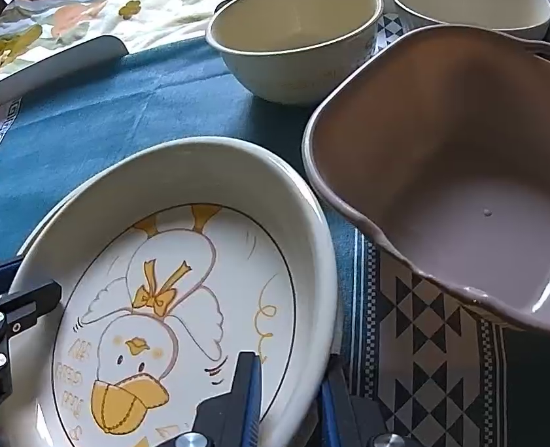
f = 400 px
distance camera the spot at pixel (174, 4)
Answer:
approximately 0.867 metres
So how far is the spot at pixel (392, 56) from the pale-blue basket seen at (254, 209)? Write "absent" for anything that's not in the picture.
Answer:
absent
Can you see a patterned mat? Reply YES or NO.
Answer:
YES
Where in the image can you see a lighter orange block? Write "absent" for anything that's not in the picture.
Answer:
absent
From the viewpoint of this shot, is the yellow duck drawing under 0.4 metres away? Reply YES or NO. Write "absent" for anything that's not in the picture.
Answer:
YES
